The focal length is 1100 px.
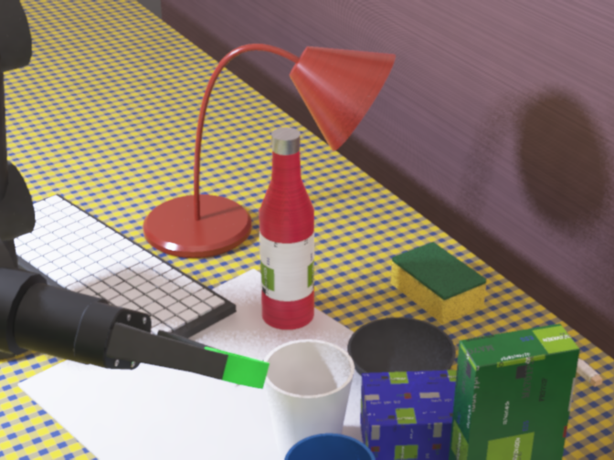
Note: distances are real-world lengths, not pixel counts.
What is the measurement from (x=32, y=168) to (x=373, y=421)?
30.00 inches

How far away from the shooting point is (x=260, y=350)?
3.953 ft

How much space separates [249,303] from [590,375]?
39.4 centimetres

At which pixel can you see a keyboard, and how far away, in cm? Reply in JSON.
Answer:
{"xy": [115, 269], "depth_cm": 131.0}

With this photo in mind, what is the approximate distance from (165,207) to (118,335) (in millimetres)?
685

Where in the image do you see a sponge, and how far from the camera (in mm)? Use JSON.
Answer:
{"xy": [438, 282], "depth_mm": 1251}

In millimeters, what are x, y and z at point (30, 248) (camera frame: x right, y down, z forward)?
(-337, 23, 1350)

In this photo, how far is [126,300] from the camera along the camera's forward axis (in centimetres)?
125.6

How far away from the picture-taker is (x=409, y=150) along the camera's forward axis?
1742 mm

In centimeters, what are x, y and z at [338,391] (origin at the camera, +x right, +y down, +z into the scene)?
(2.9, 14.7, 99.7)

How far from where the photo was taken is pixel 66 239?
1367mm

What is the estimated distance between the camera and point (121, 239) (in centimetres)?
136.8

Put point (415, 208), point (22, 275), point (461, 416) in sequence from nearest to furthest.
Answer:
point (22, 275) < point (461, 416) < point (415, 208)

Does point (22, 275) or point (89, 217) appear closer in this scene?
point (22, 275)

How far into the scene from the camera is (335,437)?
3.178ft

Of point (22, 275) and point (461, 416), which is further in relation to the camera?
point (461, 416)

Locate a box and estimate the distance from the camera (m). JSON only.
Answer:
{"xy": [407, 414], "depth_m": 1.016}

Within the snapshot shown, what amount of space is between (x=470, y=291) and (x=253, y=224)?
0.33 meters

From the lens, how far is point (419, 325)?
119.4 cm

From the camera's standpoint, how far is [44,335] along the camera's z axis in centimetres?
80.3
